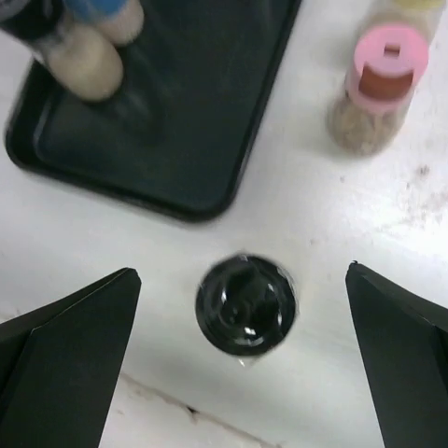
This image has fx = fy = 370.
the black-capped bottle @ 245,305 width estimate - 0.059 meters
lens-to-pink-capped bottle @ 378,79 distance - 0.232 meters
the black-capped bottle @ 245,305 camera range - 0.211 meters
